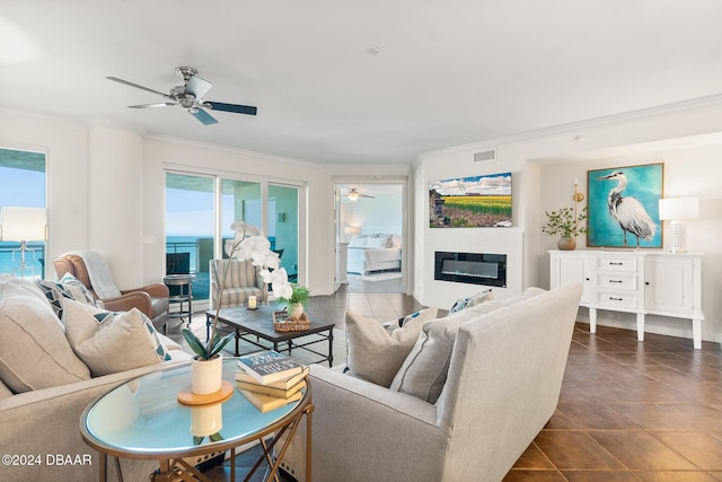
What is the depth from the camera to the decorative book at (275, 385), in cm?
130.8
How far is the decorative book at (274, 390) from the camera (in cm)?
129.0
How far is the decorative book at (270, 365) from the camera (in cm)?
135.2
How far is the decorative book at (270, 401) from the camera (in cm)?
124.9
